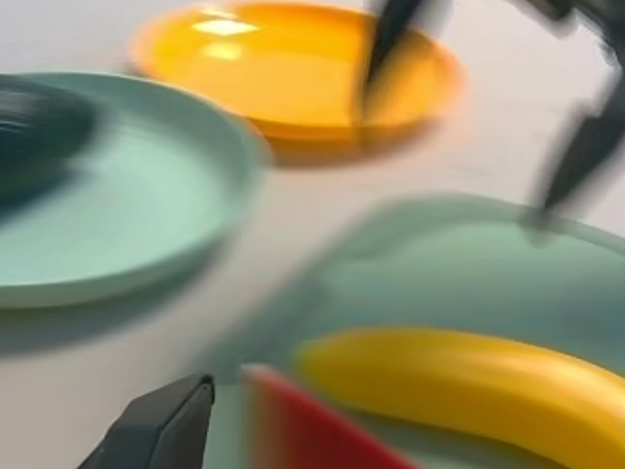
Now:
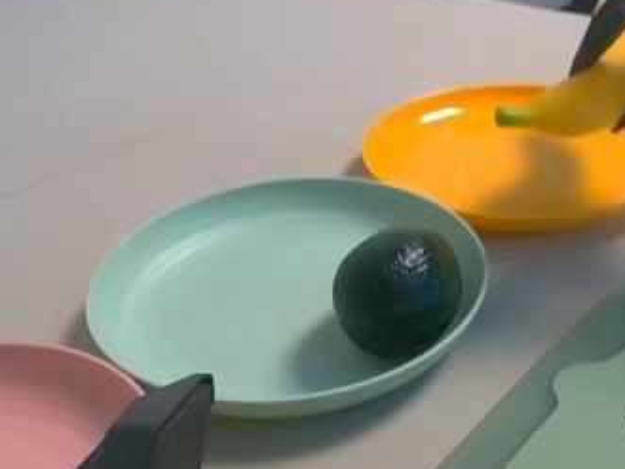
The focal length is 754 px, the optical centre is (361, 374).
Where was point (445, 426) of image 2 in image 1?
[212, 317]
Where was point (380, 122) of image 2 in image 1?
[163, 22]
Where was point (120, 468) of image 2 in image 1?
on the gripper
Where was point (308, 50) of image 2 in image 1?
out of view
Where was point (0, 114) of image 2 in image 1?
out of view
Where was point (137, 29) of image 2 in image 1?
out of view
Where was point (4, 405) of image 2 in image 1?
out of view
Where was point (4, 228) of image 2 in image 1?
out of view
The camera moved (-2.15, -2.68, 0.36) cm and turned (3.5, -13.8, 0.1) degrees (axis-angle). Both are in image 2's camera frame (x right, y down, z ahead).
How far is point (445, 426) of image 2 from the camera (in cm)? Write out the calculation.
Same point in image 1: (212, 317)
Lens distortion: small
With the camera's turn undone = (212, 317) rotated by (-3.5, 13.8, -0.1) degrees = (396, 364)
Shift in y = 364 - 426 = -62 px
Pixels from centre = 364 - 374 = -10 px
Depth = (focal length * move down - pixels from centre * move ahead) / shift = (754 * (-2.68) - (-10) * 0.36) / (-62) = (-2020.72 - (-3.6)) / (-62) = -2017.12 / (-62) = 32.5 cm
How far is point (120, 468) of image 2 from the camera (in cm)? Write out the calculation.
Same point in image 1: it moves with the camera, so can't triangulate
Depth by eye: about 9.4 cm
